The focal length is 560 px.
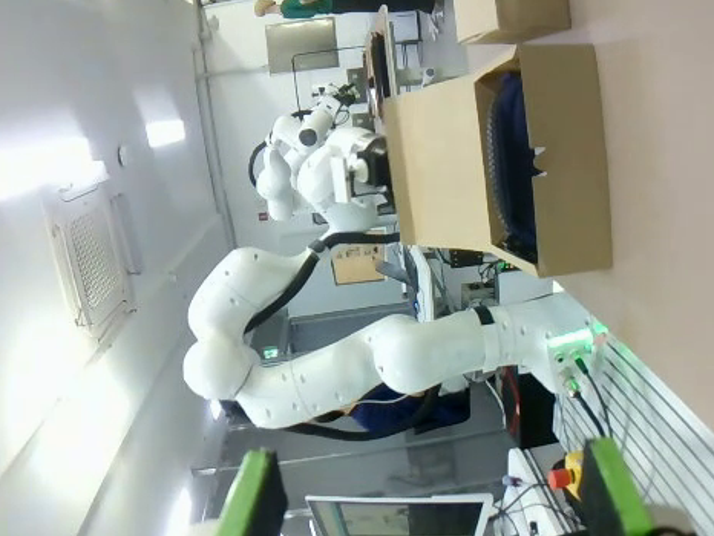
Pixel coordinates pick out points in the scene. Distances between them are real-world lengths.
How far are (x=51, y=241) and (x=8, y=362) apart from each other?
2.244 feet

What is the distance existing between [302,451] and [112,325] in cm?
192.4

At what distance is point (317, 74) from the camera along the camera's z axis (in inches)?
221.36

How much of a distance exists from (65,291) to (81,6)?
1702 millimetres

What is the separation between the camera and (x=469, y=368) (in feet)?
2.97

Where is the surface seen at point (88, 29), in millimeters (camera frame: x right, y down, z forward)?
(-1632, -1447, 2859)

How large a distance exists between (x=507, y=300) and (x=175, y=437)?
2429mm

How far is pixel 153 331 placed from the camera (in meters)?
3.50

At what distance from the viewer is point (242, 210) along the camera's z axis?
582.7cm

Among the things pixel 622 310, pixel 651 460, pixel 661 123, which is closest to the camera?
pixel 661 123

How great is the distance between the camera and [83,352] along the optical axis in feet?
8.29

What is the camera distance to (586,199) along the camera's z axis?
54.4cm

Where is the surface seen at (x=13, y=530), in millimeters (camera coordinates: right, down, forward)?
(-1331, 955, 1643)

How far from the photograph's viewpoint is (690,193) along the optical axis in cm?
38.4

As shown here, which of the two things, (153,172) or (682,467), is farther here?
(153,172)

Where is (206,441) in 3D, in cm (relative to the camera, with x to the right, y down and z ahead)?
(-122.0, 136.2, 413.2)

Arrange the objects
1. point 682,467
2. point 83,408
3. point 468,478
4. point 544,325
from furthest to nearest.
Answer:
point 468,478, point 83,408, point 544,325, point 682,467

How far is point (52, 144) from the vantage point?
246.0 centimetres

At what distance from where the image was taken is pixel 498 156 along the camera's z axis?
661 millimetres

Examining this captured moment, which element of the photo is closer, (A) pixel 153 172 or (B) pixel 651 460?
(B) pixel 651 460

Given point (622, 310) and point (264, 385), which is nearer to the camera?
point (622, 310)

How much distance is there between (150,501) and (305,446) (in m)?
1.52

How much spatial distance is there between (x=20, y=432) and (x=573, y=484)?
2.03 meters
